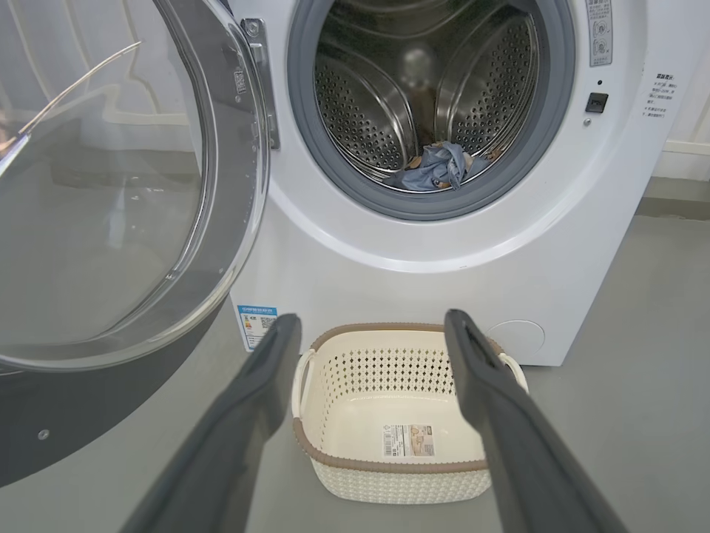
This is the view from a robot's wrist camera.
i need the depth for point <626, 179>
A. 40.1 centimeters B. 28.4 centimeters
A
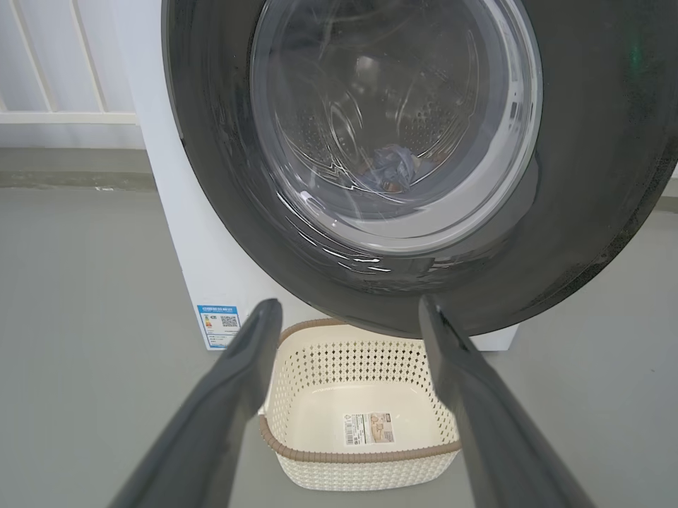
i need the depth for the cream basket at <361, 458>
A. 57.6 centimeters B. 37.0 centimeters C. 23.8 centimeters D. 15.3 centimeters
B
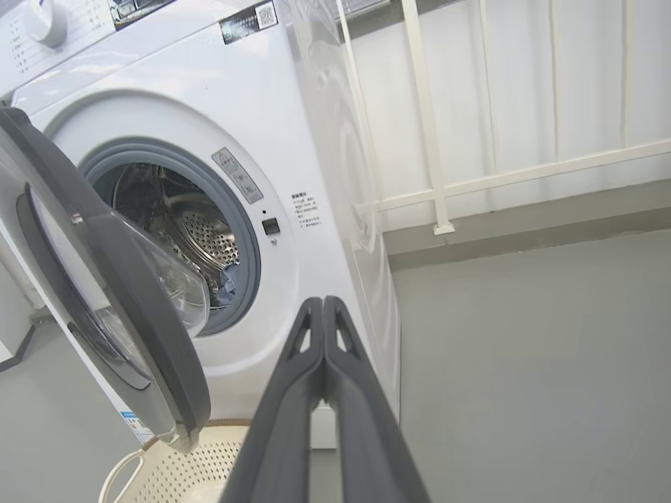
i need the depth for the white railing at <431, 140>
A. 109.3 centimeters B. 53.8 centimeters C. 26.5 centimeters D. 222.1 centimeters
A
